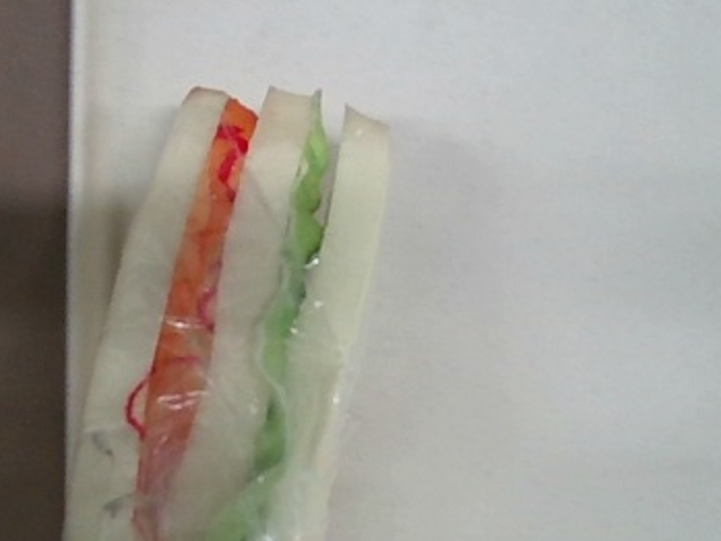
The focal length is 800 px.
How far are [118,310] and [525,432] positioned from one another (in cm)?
13.8

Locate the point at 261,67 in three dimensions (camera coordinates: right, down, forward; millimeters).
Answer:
(-27, -55, 217)

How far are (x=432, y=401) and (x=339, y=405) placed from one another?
0.088 m

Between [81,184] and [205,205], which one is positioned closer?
[205,205]

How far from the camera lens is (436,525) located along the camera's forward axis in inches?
9.60

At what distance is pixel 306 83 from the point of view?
0.219 meters

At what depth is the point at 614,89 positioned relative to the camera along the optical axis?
0.758ft

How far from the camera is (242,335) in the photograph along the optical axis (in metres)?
0.150

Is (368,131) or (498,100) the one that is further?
(498,100)

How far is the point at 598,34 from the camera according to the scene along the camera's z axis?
22.8 centimetres

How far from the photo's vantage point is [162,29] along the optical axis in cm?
21.1

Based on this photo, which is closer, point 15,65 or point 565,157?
point 15,65

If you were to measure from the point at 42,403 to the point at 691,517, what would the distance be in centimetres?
20.0

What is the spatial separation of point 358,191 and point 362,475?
98 millimetres

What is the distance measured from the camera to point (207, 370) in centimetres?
14.6

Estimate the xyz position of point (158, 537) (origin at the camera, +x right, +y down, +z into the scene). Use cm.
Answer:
(-3.3, 4.3, 12.8)

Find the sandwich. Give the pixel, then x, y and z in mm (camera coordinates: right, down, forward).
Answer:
[232,383], at (-23, 20, 145)

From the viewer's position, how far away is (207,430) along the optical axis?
13.9 cm
